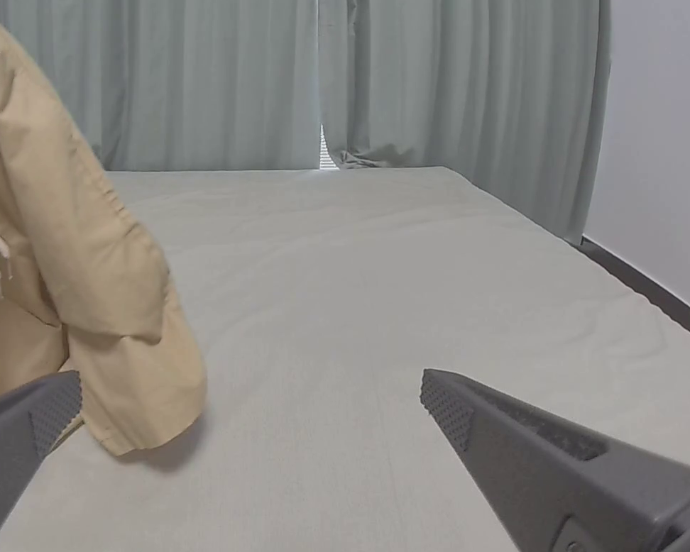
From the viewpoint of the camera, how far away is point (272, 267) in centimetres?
71.8

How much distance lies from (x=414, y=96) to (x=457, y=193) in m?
0.44

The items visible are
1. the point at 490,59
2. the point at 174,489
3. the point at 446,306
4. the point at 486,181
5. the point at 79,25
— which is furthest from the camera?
the point at 486,181

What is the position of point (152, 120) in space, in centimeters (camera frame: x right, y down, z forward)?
(-73.5, -58.9, 119.4)

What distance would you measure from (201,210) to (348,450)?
77.3 centimetres

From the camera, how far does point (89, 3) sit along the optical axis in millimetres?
885

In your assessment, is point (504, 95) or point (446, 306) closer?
point (446, 306)

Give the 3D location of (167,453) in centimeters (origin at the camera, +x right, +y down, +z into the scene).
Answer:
(-17.7, 19.9, 35.6)

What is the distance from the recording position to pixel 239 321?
0.56 m

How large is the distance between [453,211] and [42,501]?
1.09 metres

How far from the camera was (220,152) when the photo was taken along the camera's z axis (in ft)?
4.37

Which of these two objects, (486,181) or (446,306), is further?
(486,181)

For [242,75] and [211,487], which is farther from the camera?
[242,75]

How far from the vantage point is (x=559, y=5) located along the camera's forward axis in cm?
122.7

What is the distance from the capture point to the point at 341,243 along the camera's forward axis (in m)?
0.84

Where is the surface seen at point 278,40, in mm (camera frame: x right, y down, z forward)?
(-211, -849, 1144)

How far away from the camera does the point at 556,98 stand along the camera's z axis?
1.44 metres

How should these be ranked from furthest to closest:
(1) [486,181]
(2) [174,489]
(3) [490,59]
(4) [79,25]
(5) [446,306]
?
(1) [486,181], (3) [490,59], (4) [79,25], (5) [446,306], (2) [174,489]

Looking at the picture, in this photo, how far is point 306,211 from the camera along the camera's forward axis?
0.99 metres

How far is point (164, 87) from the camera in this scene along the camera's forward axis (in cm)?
114.1

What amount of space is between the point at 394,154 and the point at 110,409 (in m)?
1.38

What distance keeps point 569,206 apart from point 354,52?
4.197ft

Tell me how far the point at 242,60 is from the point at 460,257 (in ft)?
3.32
